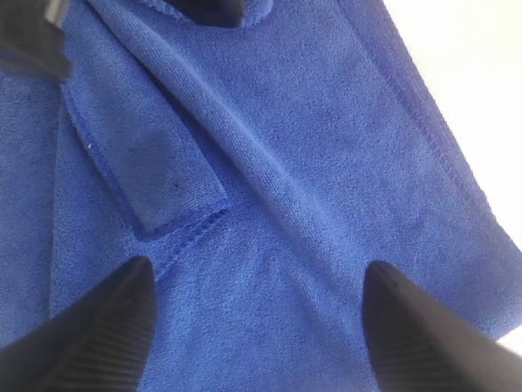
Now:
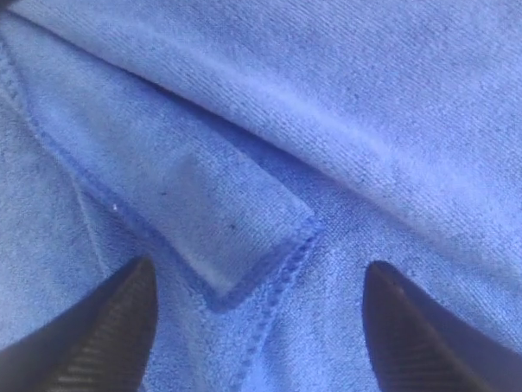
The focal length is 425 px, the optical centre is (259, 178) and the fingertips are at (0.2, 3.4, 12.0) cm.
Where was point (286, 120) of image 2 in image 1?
[234, 133]
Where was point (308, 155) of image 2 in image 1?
[240, 159]
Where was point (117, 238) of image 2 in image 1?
[78, 170]
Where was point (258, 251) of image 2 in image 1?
[188, 206]
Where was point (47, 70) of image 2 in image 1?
[81, 35]
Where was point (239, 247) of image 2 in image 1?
[176, 199]
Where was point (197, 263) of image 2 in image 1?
[139, 203]
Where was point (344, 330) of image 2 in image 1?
[217, 286]
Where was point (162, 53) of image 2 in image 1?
[171, 60]
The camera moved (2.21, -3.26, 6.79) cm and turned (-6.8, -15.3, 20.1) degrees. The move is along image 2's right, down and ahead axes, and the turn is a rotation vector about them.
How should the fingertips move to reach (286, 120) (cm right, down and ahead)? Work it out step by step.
In image 1: (234, 133)
Lens distortion: small
With the camera's turn undone = (234, 133) rotated by (6.8, 15.3, -20.1) degrees = (323, 72)
Shift in y = 72 − 120 = -48 px
Pixels from centre = 72 − 178 = -106 px
Depth = (focal length × move down − pixels from centre × move ahead) ÷ shift = (425 × (-3.26) − (-106) × 6.79) ÷ (-48) = (-1385.5 − (-719.74)) ÷ (-48) = -665.76 ÷ (-48) = 13.9 cm
Right of the camera = (x − centre x) × depth ÷ focal length = (286 − 259) × 13.9 ÷ 425 = 0.9 cm
Down from the camera = (y − centre y) × depth ÷ focal length = (120 − 178) × 13.9 ÷ 425 = -1.9 cm
From the fingertips = (right, down, depth) − fingertips = (0.9, -1.9, 13.9) − (0.2, 3.4, 12.0) = (0.7, -5.3, 1.9) cm
Is that point where the fingertips would close? no
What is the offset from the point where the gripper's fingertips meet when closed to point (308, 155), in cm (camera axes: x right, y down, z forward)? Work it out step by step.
In image 1: (240, 159)
Lens distortion: small
With the camera's turn undone = (240, 159) rotated by (6.8, 15.3, -20.1) degrees = (339, 95)
Shift in y = 95 − 155 = -60 px
Pixels from centre = 95 − 178 = -83 px
Depth = (focal length × move down − pixels from centre × move ahead) ÷ shift = (425 × (-3.26) − (-83) × 6.79) ÷ (-60) = (-1385.5 − (-563.57)) ÷ (-60) = -821.93 ÷ (-60) = 13.7 cm
Right of the camera = (x − centre x) × depth ÷ focal length = (308 − 259) × 13.7 ÷ 425 = 1.6 cm
Down from the camera = (y − centre y) × depth ÷ focal length = (155 − 178) × 13.7 ÷ 425 = -0.7 cm
From the fingertips = (right, down, depth) − fingertips = (1.6, -0.7, 13.7) − (0.2, 3.4, 12.0) = (1.4, -4.1, 1.7) cm
Is that point where the fingertips would close? no
